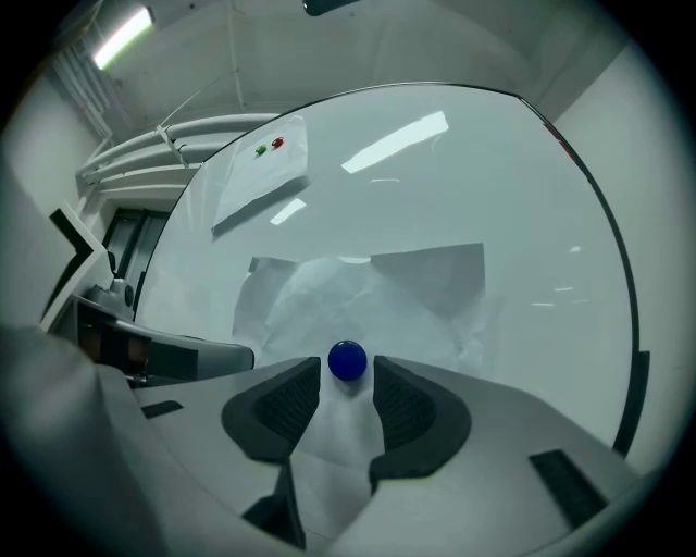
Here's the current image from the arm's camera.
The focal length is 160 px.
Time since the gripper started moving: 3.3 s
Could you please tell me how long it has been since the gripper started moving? 3.3 seconds
what depth is the paper at column 369, row 284 at The paper at column 369, row 284 sits about 0.130 meters away.
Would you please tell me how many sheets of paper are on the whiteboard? Two sheets
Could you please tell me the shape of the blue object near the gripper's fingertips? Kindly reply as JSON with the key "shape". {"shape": "round"}
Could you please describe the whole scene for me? A gripper with two dark-padded fingers is in front of a glossy whiteboard, seen through a wide fisheye lens. Paper is held on the board by small coloured magnets, and light is reflected in its surface. White walls, pipes and a lit ceiling lamp can be seen around it.
